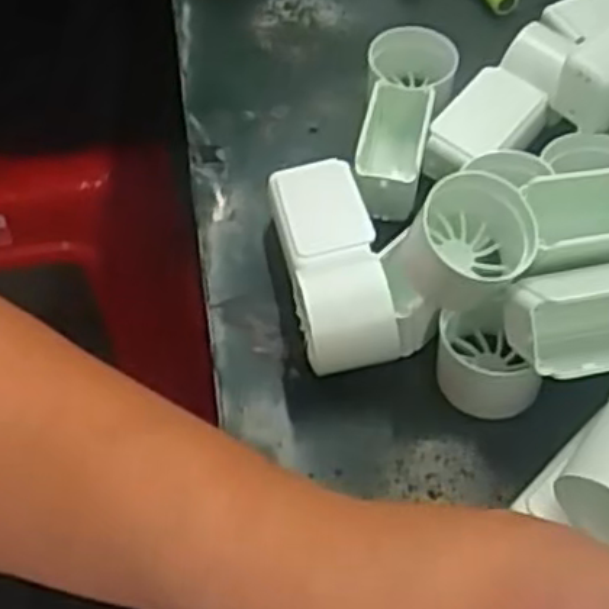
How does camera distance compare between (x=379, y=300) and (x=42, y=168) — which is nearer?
(x=379, y=300)

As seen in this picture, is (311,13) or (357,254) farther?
(311,13)

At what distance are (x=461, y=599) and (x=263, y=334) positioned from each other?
169mm

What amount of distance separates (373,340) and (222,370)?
61mm

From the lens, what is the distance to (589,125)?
38.0 centimetres

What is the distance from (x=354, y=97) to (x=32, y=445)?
9.36 inches

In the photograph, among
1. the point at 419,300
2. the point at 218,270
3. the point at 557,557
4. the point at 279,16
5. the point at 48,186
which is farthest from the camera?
the point at 48,186

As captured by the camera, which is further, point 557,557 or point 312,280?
point 312,280

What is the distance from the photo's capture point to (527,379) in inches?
12.64

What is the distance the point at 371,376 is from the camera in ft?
1.144

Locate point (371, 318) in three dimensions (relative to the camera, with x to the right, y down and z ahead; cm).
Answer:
(2.4, 0.5, 32.7)

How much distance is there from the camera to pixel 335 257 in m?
0.343

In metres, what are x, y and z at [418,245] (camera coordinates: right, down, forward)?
(0.040, -0.021, 0.320)

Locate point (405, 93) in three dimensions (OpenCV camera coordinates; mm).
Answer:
(45, -94, 403)

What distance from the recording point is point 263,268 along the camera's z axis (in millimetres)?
383

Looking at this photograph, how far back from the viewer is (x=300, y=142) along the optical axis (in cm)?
42.1

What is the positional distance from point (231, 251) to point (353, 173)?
0.060 m

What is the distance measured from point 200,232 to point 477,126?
0.412ft

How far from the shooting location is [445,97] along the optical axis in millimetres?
394

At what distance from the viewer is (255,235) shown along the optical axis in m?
0.390

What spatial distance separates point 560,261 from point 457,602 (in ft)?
0.471

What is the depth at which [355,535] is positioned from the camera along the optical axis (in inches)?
9.03

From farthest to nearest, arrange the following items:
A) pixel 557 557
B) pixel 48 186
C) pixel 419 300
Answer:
pixel 48 186 > pixel 419 300 > pixel 557 557
